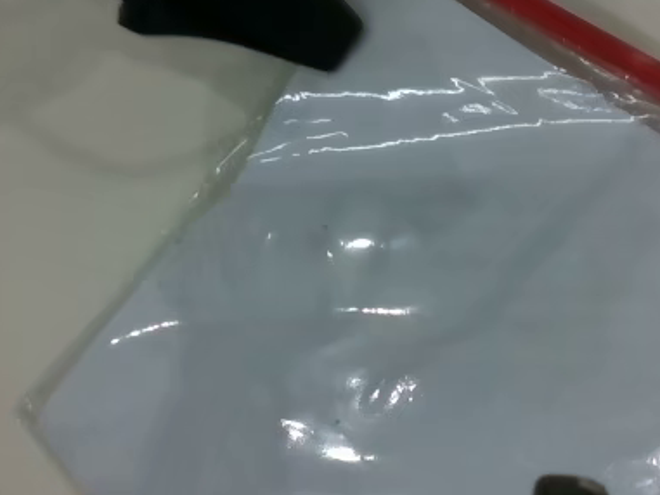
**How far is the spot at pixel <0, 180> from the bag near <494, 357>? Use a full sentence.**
The distance separating the spot at pixel <0, 180> and the bag near <494, 357> is roughly 23.7 centimeters.

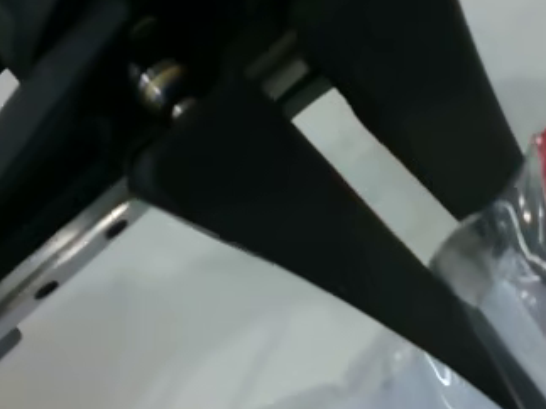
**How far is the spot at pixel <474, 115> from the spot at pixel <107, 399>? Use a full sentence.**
The distance separating the spot at pixel <474, 115> and the spot at pixel <107, 399> is roughly 28.0 centimeters.

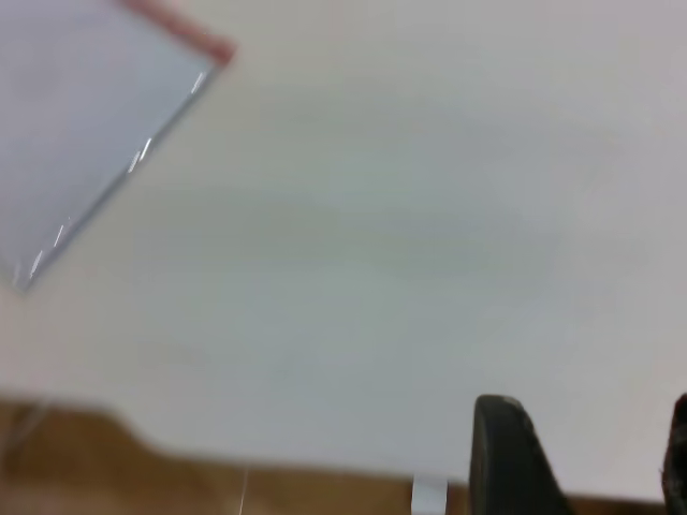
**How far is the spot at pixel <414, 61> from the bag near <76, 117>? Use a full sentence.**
The distance separating the spot at pixel <414, 61> and the bag near <76, 117> is roughly 27.1 centimeters.

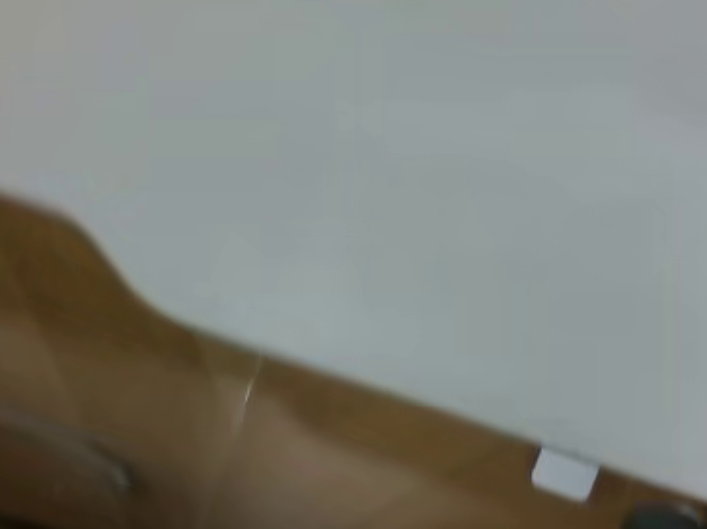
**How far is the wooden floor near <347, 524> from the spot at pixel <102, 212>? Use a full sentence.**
The distance separating the wooden floor near <347, 524> and the spot at pixel <102, 212> is roughly 86.8 centimeters.

